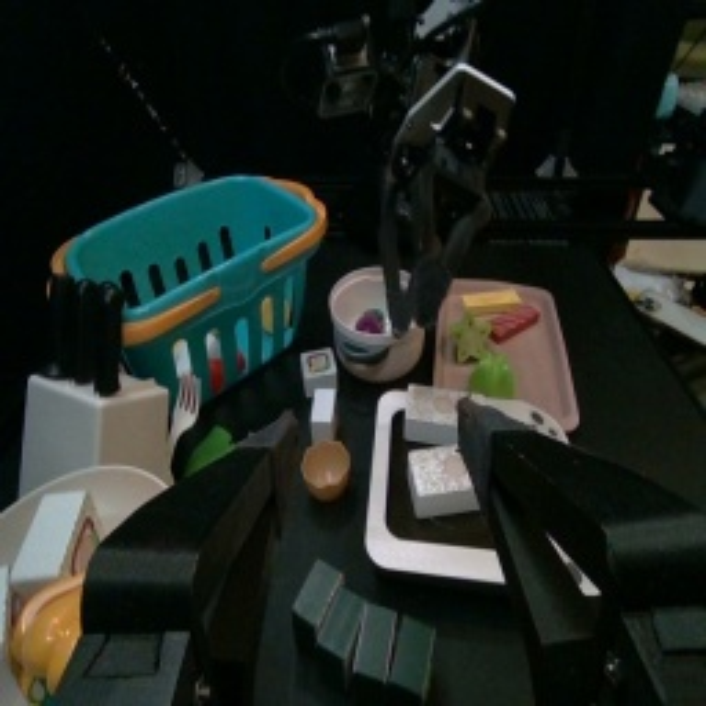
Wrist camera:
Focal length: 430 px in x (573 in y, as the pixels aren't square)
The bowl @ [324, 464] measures 4.0 cm across.
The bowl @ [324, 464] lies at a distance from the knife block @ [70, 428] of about 18.9 cm.
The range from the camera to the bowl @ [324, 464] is 37.5 cm.
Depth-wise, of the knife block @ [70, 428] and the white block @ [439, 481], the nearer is the knife block.
